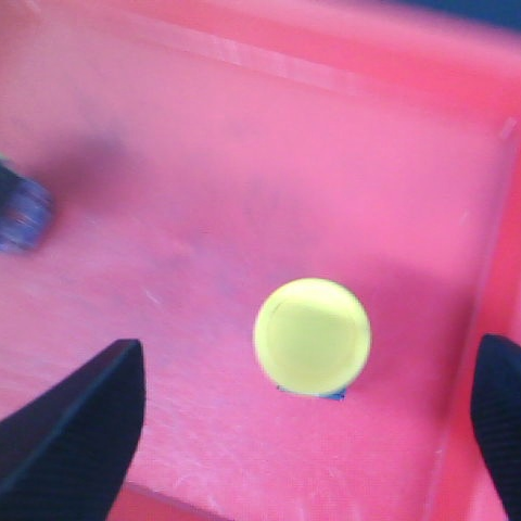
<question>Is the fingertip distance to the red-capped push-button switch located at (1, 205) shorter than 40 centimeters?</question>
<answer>yes</answer>
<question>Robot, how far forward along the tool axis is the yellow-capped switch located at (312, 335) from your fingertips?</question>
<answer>63 millimeters</answer>
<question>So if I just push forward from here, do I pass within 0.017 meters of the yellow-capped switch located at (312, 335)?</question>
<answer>no</answer>
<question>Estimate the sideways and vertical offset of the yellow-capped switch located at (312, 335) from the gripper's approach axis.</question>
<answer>right by 1 millimeter, then down by 27 millimeters</answer>
